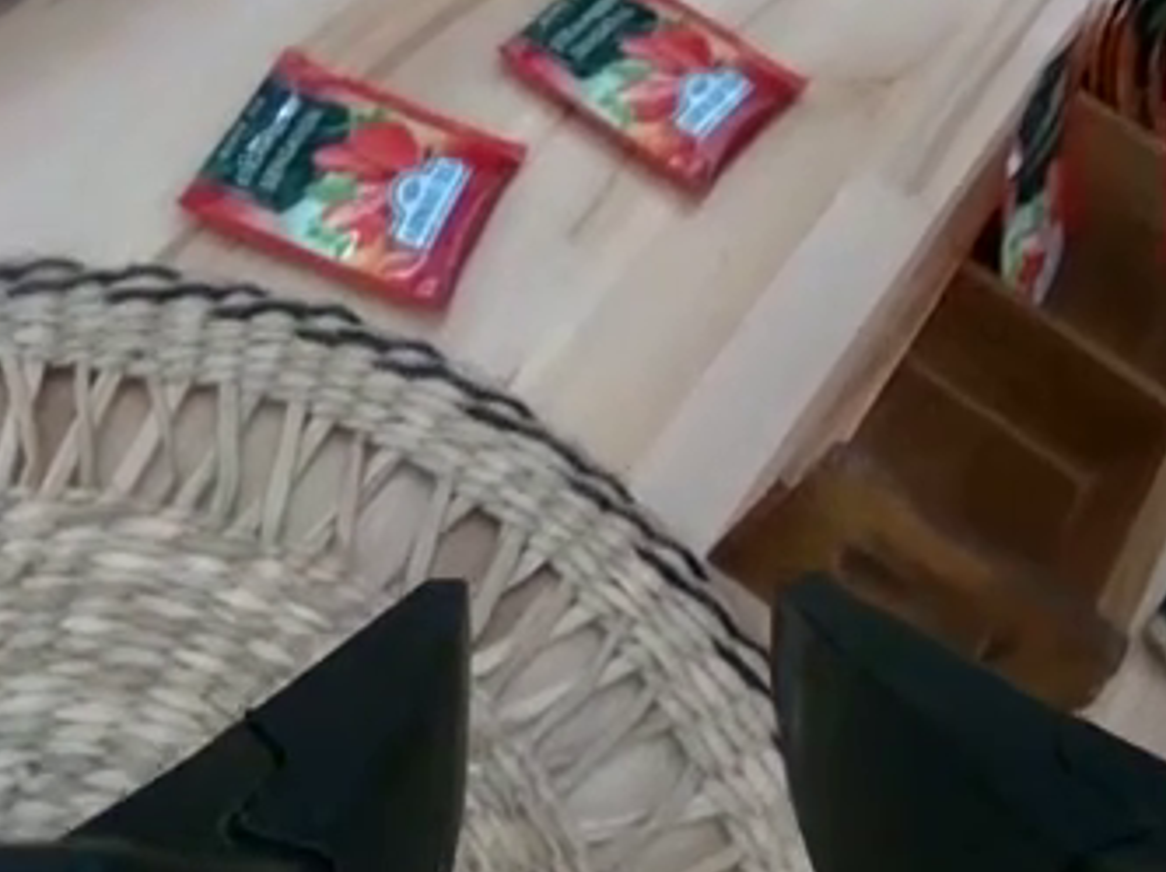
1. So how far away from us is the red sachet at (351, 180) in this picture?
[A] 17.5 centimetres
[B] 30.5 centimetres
[B] 30.5 centimetres
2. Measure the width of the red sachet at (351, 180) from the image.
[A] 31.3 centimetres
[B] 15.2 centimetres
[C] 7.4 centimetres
[C] 7.4 centimetres
